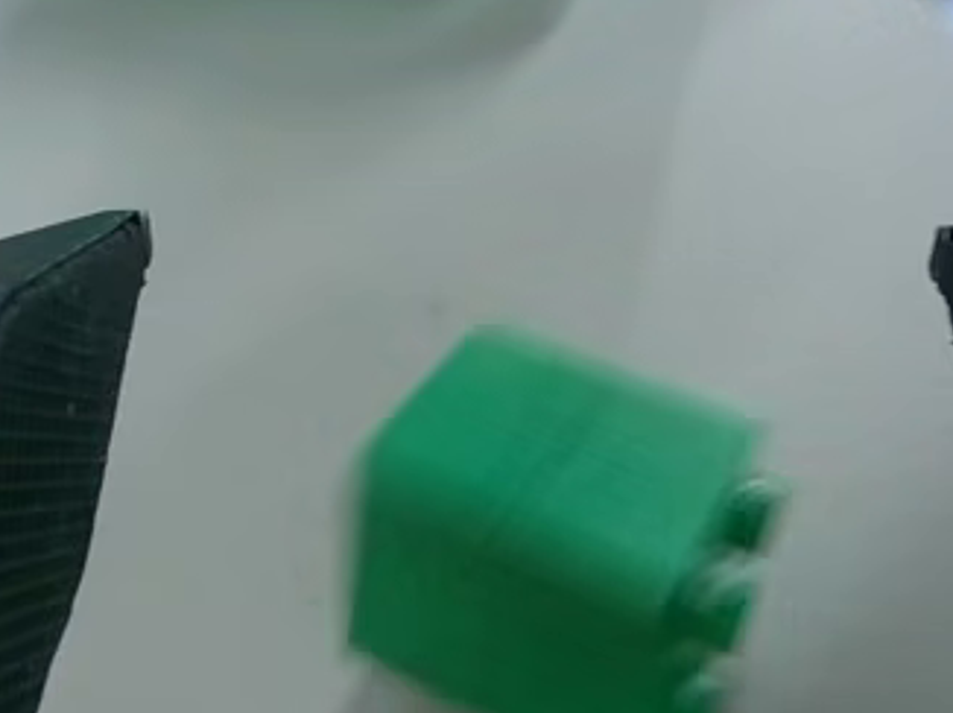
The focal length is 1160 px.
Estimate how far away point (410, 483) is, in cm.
12.3
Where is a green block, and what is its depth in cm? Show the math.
Position in the image: (565, 512)
Endpoints: (360, 474), (742, 621)
Span in pixels = √((742 − 360)² + (621 − 474)²) = 409 px
True span ≈ 4.2 cm
Distance from the camera = focal length × true span / span in pixels = 1160 × 4.2 / 409 = 11.9 cm
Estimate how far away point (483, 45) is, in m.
0.26
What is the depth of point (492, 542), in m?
0.12
